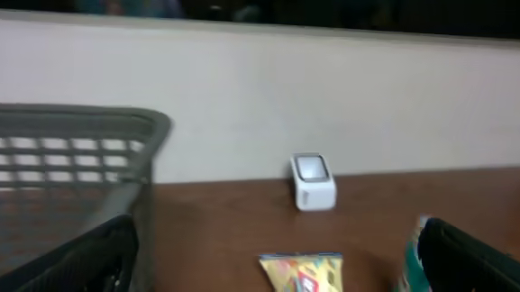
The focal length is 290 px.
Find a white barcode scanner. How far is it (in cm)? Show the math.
Position in the image: (314, 184)
Endpoints: (310, 154), (317, 210)
Span in pixels = √((317 − 310)² + (210 − 154)²) = 56 px
Physical span ≈ 13.3 cm
Distance from the camera = focal length × physical span ÷ span in pixels = 290 × 13.3 ÷ 56 = 68.9 cm
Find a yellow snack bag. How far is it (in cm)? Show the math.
Position in the image: (300, 272)
Endpoints: (267, 272), (341, 272)
Span in pixels = 341 − 267 = 74 px
Physical span ≈ 11.4 cm
Distance from the camera = focal length × physical span ÷ span in pixels = 290 × 11.4 ÷ 74 = 44.7 cm
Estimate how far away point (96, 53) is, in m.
0.59
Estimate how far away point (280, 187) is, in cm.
73.5
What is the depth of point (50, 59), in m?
0.58
